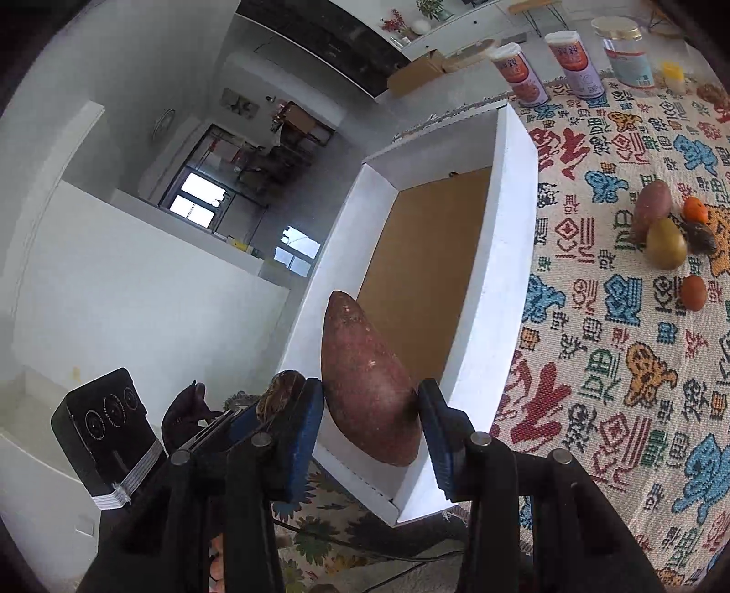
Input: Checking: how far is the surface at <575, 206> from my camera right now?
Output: 0.8 feet
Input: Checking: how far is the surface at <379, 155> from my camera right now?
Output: 1.4 feet
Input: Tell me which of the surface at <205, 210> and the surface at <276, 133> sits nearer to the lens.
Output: The surface at <276, 133>
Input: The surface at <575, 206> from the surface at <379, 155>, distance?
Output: 1.1 feet
